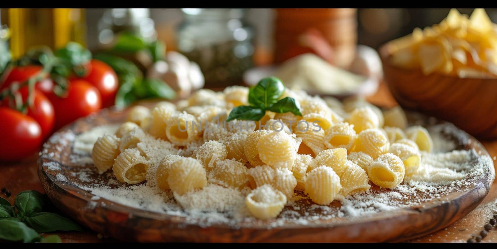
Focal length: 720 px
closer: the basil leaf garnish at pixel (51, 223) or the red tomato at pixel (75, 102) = basil leaf garnish
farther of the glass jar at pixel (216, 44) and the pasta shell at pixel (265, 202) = glass jar
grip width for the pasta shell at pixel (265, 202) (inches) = 1.0
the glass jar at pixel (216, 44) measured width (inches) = 2.9
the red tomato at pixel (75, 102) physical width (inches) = 1.7
